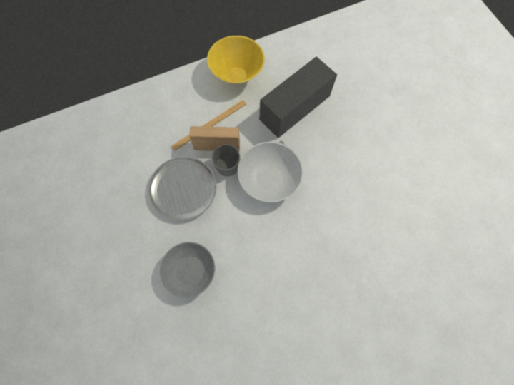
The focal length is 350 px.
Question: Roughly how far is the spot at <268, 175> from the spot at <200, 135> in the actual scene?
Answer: 20.1 cm

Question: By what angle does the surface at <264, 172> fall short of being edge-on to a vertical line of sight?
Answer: 90°

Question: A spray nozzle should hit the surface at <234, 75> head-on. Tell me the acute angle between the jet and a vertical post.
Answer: 0°

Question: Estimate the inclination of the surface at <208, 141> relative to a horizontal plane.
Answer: 90°

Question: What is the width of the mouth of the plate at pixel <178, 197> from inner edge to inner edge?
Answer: 16.6 cm

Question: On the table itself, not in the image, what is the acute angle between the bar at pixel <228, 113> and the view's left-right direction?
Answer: 37°

